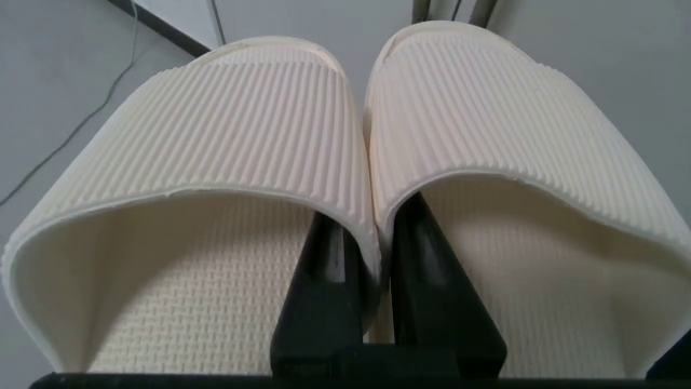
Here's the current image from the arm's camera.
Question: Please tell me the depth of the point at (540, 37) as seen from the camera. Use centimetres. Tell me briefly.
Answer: Maybe 36.1 cm.

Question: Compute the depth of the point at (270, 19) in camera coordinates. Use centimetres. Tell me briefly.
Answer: Estimated at 55.6 cm.

